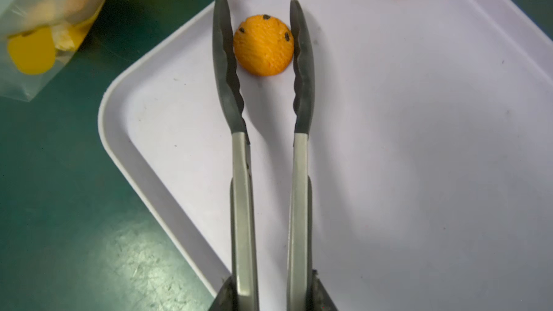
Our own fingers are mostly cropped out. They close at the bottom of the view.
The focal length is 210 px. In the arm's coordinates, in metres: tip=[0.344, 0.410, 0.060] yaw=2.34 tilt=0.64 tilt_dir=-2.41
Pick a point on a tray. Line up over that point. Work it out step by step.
Tray: pixel (433, 141)
Going straight down, the gripper lands at: (269, 270)
Offset right in the image: about 0.115 m
Offset up in the image: about 0.080 m
Image right, in the arm's axes = (cos(yaw), sin(yaw)) = (cos(2.34), sin(2.34)) = (-0.696, 0.718)
Image up, in the arm's axes = (-sin(yaw), cos(yaw)) = (-0.718, -0.696)
Move = offset right * image right + offset up * image up = 0.115 * (-0.696, 0.718) + 0.080 * (-0.718, -0.696) = (-0.137, 0.027) m
Goal = tip + move = (0.344, 0.410) + (-0.137, 0.027) = (0.207, 0.437) m
Distance to move = sqrt((-0.137)^2 + 0.027^2) = 0.140 m
Lined up already (within 0.02 m)? 0.140 >= 0.02, so no
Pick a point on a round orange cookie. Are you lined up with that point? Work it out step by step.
Round orange cookie: pixel (263, 38)
Going straight down, the gripper lands at: (269, 270)
Offset right in the image: about -0.005 m
Offset up in the image: about 0.140 m
Image right, in the arm's axes = (cos(yaw), sin(yaw)) = (cos(2.34), sin(2.34)) = (-0.696, 0.718)
Image up, in the arm's axes = (-sin(yaw), cos(yaw)) = (-0.718, -0.696)
Move = offset right * image right + offset up * image up = -0.005 * (-0.696, 0.718) + 0.140 * (-0.718, -0.696) = (-0.097, -0.101) m
Goal = tip + move = (0.344, 0.410) + (-0.097, -0.101) = (0.247, 0.309) m
Distance to move = sqrt((-0.097)^2 + (-0.101)^2) = 0.140 m
Lined up (within 0.02 m)? 0.140 >= 0.02, so no
